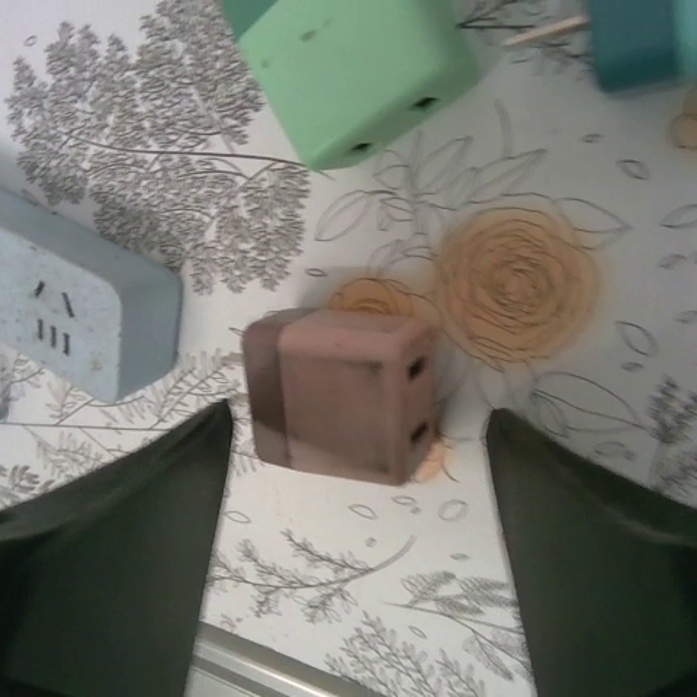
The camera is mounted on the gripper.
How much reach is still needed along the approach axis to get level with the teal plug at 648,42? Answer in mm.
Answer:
14 millimetres
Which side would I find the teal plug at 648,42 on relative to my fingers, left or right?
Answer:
right
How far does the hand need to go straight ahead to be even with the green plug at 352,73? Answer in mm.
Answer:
35 millimetres
